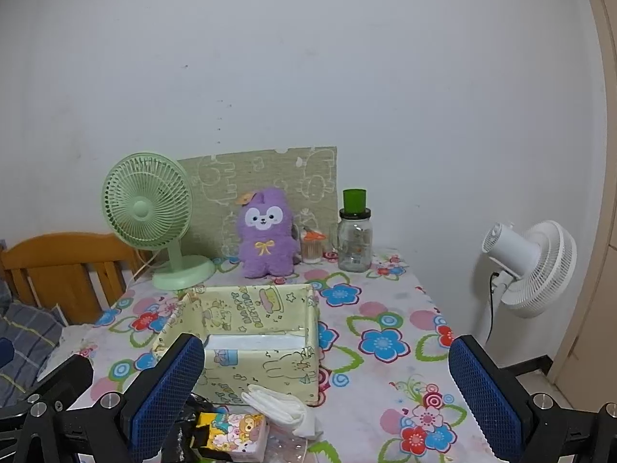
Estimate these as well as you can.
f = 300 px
Input: Horizontally, relative to the pale yellow fabric storage box near column 244, row 310, is the green desk fan near column 147, row 192 left or right in the picture?
Output: Left.
Input: So to get the purple plush toy to the pale yellow fabric storage box near column 244, row 310, are we moving it closer to the camera or farther from the camera?
Output: Closer.
Input: In the camera image, is the pale yellow fabric storage box near column 244, row 310 up or down from the green lid?
Output: Down.
Input: Fingers open to 6 cm. Is the purple plush toy too wide for them?
Output: Yep.
Input: Judging by depth from the camera, is the pale yellow fabric storage box near column 244, row 310 farther or closer than the white floor fan near column 537, row 260?
Output: Closer.
Input: In the picture, does the path from the pale yellow fabric storage box near column 244, row 310 to the purple plush toy go down or up?
Output: Up.
Input: Image-space vertical direction needed to move the green desk fan near column 147, row 192 onto the pale yellow fabric storage box near column 244, row 310: up or down?
Output: Down.
Input: What horizontal direction, left or right, takes the pale yellow fabric storage box near column 244, row 310 to the white floor fan near column 537, row 260 in this picture?
Output: Right.
